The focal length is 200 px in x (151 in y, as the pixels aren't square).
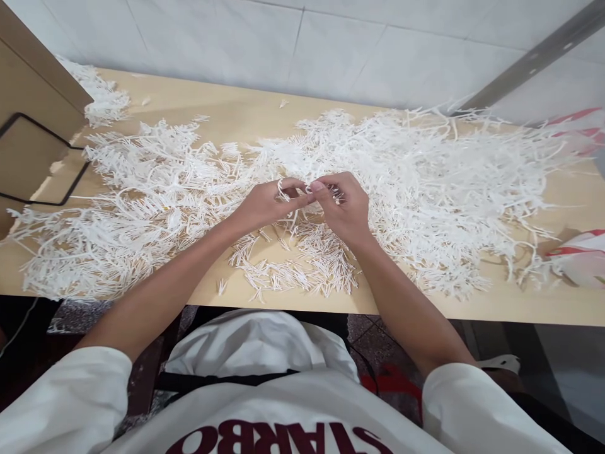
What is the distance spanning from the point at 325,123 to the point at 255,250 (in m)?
0.40

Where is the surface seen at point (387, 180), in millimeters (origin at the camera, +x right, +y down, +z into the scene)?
(157, -117, 412)

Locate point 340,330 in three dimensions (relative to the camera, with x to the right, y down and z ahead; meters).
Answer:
(0.083, 0.307, 0.468)

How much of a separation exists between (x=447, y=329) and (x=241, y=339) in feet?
1.02

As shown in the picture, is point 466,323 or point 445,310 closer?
point 445,310

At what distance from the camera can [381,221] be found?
0.39m

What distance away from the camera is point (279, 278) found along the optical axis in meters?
0.31

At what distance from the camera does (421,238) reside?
0.40 metres

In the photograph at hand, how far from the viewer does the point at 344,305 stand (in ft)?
1.06

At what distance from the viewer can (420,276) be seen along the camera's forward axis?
378 millimetres

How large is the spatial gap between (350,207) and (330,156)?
204 mm

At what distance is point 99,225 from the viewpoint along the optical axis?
23.9 centimetres

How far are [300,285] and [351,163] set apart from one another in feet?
1.03

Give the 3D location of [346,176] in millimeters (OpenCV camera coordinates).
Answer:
(54, -87, 270)

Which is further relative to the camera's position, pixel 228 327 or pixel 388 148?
pixel 388 148

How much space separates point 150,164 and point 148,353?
529 millimetres

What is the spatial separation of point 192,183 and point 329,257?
277 mm

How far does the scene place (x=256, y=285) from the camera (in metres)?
0.30

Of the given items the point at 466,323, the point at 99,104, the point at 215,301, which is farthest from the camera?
the point at 466,323

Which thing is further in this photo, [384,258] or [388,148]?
[388,148]

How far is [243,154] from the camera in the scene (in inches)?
14.42

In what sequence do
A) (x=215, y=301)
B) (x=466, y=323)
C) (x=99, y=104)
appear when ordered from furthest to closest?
1. (x=466, y=323)
2. (x=99, y=104)
3. (x=215, y=301)

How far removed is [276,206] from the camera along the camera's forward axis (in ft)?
0.85
